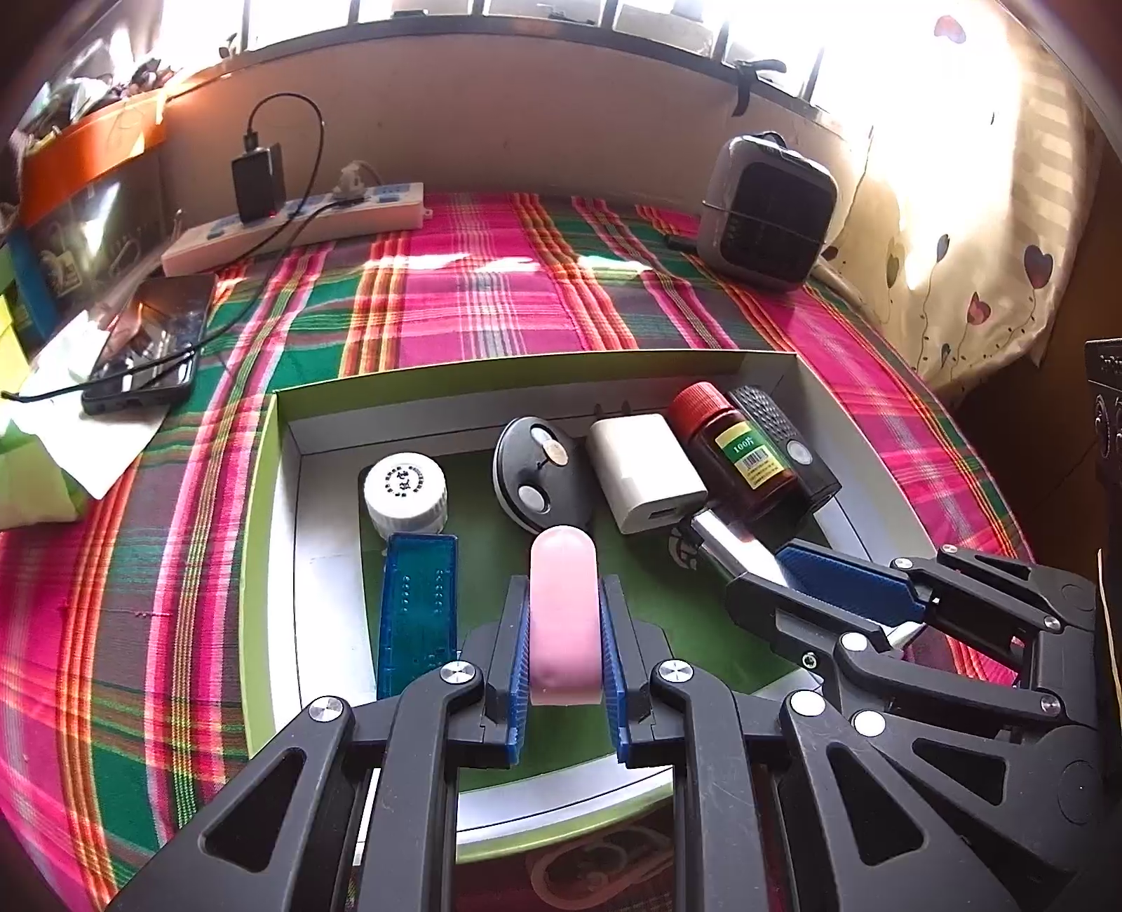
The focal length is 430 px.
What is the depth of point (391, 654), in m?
0.101
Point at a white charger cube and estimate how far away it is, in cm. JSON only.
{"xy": [652, 485], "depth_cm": 14.3}
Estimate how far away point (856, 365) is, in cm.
28.6
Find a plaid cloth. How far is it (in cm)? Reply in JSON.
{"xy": [590, 267], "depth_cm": 28.2}
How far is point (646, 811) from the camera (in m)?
0.070
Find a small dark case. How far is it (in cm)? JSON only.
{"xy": [820, 485], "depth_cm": 15.4}
